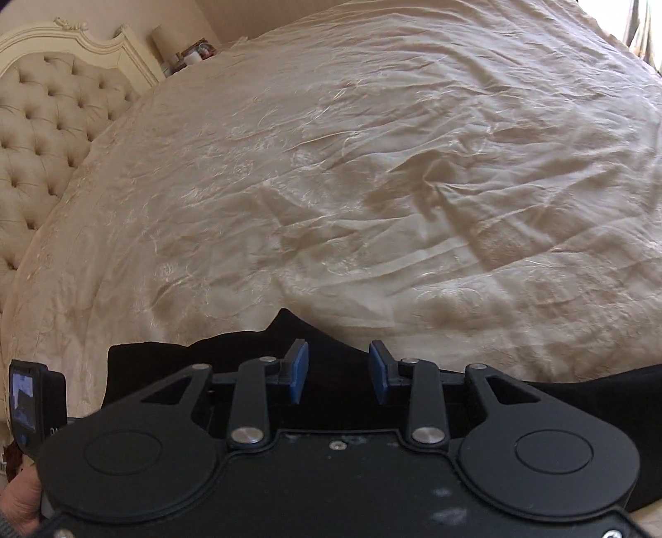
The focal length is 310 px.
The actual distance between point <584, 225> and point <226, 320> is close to 41.6 cm.
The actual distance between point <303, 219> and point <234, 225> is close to 10.9 cm.
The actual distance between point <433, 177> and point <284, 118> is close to 35.3 cm.
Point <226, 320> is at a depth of 34.4 cm.
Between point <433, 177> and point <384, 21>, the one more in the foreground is point <433, 177>.
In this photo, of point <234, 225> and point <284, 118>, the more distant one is point <284, 118>.
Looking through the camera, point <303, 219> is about 38.5 cm away.
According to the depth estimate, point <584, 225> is 24.7 cm from the camera.
